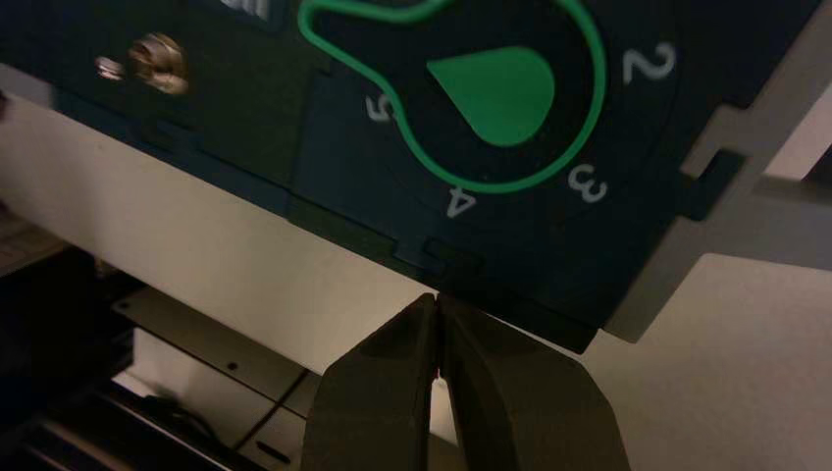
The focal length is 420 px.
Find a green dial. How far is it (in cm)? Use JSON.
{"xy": [495, 93], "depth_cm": 8.2}
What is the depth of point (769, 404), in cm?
19.3
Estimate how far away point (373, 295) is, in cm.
24.1
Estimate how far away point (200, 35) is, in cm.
12.0
